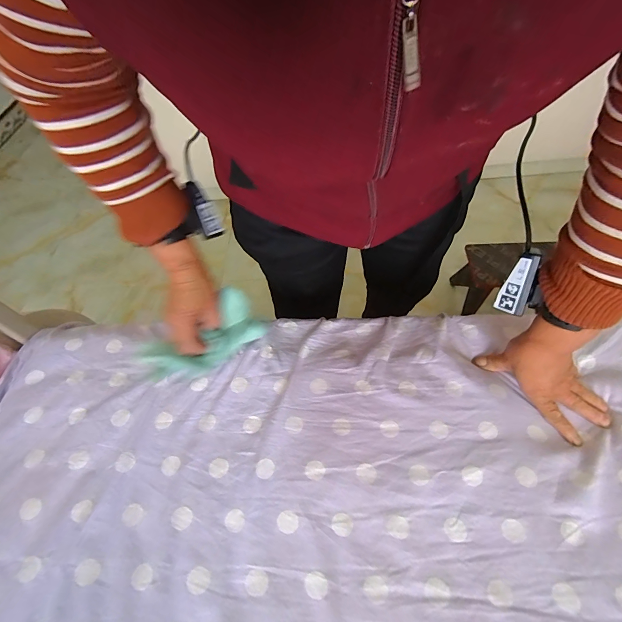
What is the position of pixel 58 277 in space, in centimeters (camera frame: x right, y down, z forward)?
(-101.5, -13.5, 128.7)

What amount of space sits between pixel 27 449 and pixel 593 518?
628mm

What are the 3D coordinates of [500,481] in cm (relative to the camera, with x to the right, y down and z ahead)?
(20.5, 18.5, 34.6)

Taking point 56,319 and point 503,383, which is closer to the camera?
point 503,383

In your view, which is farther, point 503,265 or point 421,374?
point 503,265

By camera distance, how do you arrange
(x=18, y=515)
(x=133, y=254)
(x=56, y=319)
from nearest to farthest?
1. (x=18, y=515)
2. (x=56, y=319)
3. (x=133, y=254)

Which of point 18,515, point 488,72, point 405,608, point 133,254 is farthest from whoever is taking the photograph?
point 133,254

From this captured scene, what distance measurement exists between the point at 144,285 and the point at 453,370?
1.156 metres

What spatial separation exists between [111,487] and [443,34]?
1.541 ft

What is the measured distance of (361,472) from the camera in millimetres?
358

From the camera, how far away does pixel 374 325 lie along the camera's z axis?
1.560 feet

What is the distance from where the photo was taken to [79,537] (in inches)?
12.97

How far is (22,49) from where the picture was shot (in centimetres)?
22.9

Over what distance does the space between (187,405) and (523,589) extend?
1.299 ft

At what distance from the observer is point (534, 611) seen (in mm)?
289

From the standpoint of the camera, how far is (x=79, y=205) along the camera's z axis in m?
1.585

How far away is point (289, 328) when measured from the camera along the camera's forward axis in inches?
18.85

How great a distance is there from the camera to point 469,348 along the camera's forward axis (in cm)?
45.0

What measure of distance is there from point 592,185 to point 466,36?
0.216 m

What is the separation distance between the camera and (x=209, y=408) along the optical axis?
40.3 cm

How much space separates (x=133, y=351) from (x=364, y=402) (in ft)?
1.061

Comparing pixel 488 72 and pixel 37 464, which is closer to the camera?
pixel 488 72

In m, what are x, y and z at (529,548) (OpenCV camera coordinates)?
(0.213, 0.232, 0.312)
